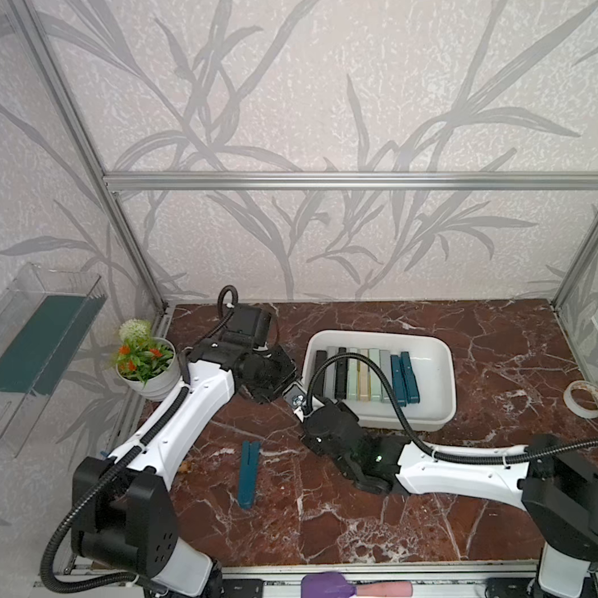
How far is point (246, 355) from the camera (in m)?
0.61
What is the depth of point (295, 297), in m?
1.26
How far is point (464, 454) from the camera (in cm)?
54.2
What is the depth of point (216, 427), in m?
0.98
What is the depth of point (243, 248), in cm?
113.0
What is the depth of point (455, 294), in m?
1.26
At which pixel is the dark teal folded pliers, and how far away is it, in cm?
(249, 450), 92.9 cm
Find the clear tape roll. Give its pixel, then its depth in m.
(584, 412), 0.995 m
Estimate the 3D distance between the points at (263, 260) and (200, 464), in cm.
55.6
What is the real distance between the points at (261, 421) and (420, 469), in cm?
51.7
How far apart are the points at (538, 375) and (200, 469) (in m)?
0.85
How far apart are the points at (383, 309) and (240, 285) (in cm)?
42.4
